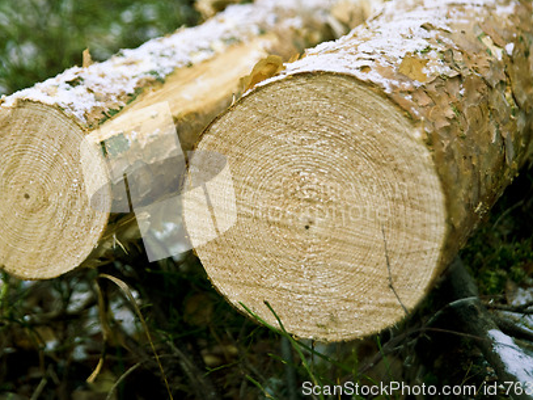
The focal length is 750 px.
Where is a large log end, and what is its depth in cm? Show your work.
Position in the image: (326, 207)
Endpoints: (295, 76), (355, 336)
Apparent span = sqrt((355 - 295)^2 + (336 - 76)^2) = 267 px
Physical span ≈ 24.6 cm
Distance from the camera = focal length * physical span / apparent span = 750 * 24.6 / 267 = 69.1 cm
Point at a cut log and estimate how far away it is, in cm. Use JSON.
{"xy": [111, 109], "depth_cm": 81.5}
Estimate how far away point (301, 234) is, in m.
0.701
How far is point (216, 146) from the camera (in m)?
0.717
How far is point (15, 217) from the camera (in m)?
0.785
